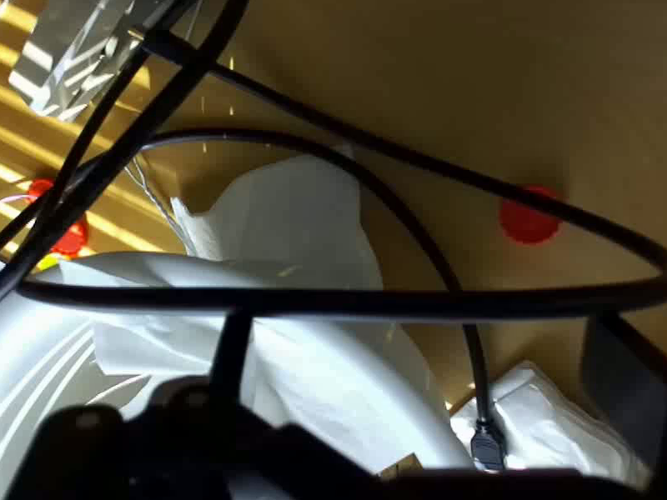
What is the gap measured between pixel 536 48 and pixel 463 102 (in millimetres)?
43

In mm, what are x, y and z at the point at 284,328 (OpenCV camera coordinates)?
(-17, 28, 216)

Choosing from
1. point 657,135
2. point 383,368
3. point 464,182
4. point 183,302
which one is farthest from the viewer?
point 464,182

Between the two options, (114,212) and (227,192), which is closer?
(227,192)

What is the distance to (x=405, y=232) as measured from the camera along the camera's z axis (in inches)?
14.10

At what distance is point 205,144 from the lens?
382mm

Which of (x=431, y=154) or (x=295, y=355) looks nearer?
(x=295, y=355)

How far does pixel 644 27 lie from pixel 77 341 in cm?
30.5

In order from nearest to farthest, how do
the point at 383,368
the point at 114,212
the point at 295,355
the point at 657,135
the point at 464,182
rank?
the point at 383,368
the point at 295,355
the point at 657,135
the point at 464,182
the point at 114,212

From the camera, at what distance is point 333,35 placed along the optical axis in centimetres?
33.9

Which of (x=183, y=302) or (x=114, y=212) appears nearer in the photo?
(x=183, y=302)

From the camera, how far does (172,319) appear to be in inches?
8.99

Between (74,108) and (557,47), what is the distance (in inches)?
11.10

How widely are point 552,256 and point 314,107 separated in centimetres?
15.6

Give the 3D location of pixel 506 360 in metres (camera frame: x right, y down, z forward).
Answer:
(0.100, 0.064, 0.358)

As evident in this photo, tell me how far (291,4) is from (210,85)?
69 millimetres

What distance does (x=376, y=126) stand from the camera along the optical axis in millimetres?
346

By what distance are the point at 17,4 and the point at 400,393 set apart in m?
0.360

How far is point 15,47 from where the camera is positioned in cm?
40.1

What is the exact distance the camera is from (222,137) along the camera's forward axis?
1.223 feet

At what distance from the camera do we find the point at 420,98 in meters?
0.335

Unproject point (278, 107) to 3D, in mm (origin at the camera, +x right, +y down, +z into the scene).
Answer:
(-33, -84, 359)

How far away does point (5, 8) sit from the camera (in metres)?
0.394
